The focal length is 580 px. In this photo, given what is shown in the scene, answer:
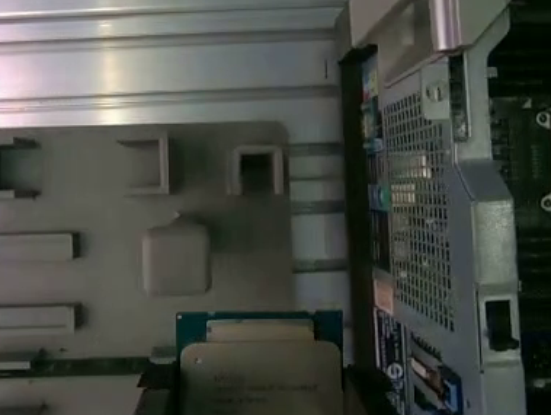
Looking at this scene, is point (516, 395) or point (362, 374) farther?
point (516, 395)

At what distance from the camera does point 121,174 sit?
1.236 feet

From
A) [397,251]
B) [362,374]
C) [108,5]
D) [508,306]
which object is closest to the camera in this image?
[362,374]

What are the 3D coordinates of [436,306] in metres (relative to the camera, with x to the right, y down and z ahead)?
(0.075, 0.046, 0.281)

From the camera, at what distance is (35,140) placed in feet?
1.22

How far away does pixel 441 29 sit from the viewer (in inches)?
9.42

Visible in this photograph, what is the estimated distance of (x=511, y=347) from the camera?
238 millimetres

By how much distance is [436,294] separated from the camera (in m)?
0.28

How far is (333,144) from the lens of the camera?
1.306 feet

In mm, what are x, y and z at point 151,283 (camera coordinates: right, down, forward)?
(-53, 32, 246)

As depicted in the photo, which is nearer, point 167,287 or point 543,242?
point 167,287

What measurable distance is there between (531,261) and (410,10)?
20.9 centimetres

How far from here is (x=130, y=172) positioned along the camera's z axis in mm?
377

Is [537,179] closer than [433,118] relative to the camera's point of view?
No

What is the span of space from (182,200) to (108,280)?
7.2cm

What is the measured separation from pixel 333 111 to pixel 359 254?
0.10 metres

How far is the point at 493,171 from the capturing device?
0.24m

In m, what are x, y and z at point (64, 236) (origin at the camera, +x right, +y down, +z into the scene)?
(-0.135, 0.019, 0.362)

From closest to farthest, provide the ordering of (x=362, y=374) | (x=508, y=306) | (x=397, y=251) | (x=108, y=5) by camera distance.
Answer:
1. (x=362, y=374)
2. (x=508, y=306)
3. (x=397, y=251)
4. (x=108, y=5)

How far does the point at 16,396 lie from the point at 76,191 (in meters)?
0.14

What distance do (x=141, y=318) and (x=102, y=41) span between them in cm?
18.9

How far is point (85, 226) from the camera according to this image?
37.6 centimetres

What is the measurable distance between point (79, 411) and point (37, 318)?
2.74 inches
